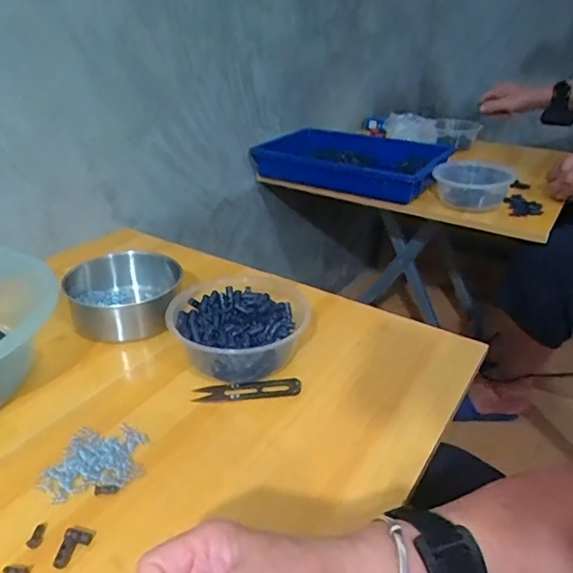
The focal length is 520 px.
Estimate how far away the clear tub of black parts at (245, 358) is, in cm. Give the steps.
Opposite edges: (165, 322), (310, 322)
Actual span ≈ 15.1 cm
Apparent span = 310 - 165 = 145 px
Depth = focal length × actual span / apparent span = 520 × 15.1 / 145 = 54.2 cm
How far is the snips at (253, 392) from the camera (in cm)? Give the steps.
Opposite edges: (193, 392), (301, 383)
Actual span ≈ 10.3 cm
Apparent span = √((301 - 193)² + (392 - 383)²) = 108 px
Depth = focal length × actual span / apparent span = 520 × 10.3 / 108 = 49.6 cm
